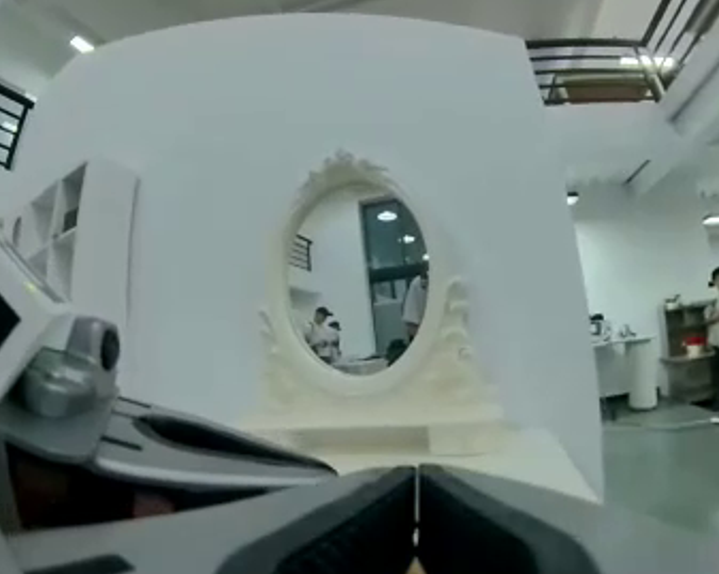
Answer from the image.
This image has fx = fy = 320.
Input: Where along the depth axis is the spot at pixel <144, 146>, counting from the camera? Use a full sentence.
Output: The spot at pixel <144, 146> lies at roughly 1.23 meters from the camera.
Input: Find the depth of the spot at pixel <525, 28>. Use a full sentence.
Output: The camera is separated from the spot at pixel <525, 28> by 3.56 meters.
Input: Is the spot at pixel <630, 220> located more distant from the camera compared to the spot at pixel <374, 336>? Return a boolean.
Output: true
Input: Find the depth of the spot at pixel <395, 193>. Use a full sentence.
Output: Seen from the camera, the spot at pixel <395, 193> lies at a depth of 0.88 meters.
